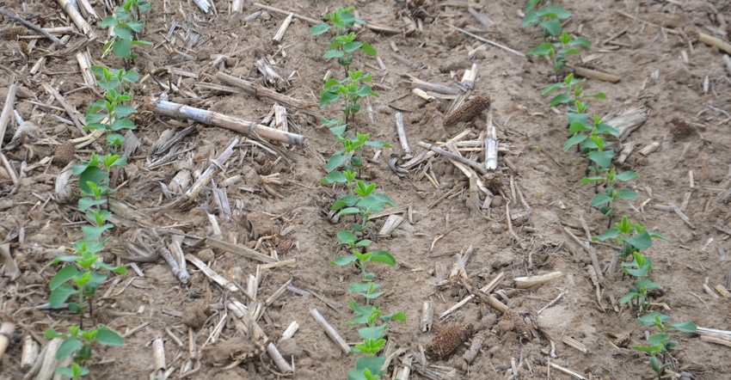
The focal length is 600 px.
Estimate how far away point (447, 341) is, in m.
2.947
